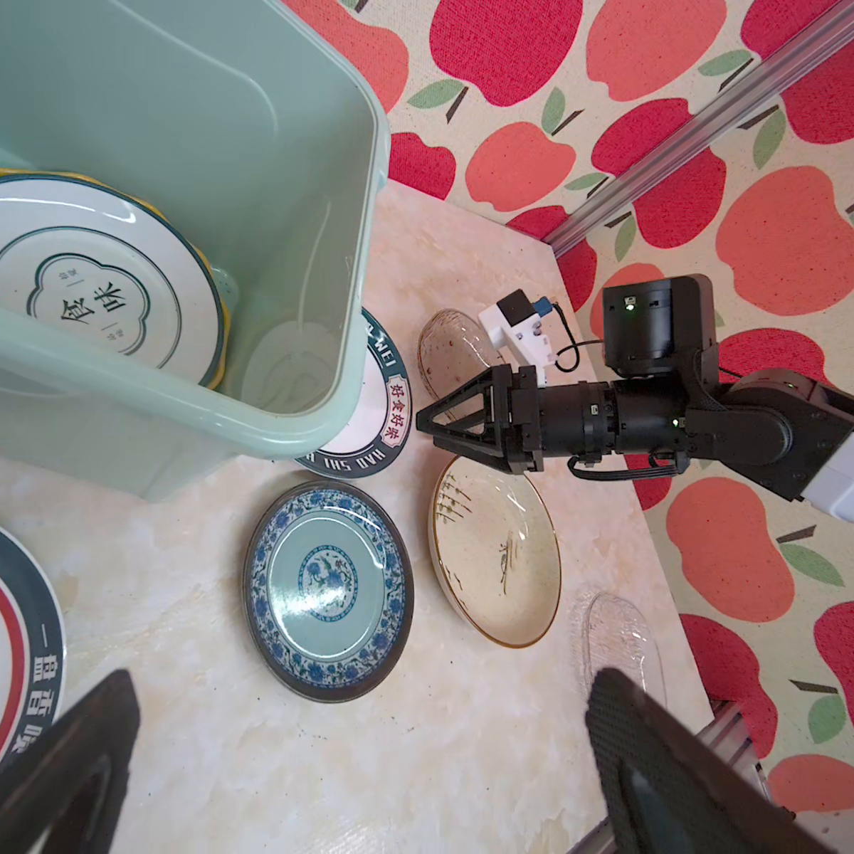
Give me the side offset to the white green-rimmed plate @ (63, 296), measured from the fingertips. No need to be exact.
Left 20 centimetres.

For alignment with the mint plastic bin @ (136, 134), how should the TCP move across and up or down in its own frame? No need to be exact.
Left 16 centimetres, then up 10 centimetres.

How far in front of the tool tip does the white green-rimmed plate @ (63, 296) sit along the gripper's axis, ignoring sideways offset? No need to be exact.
Around 26 centimetres.

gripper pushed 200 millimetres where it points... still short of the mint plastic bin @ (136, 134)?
Yes.

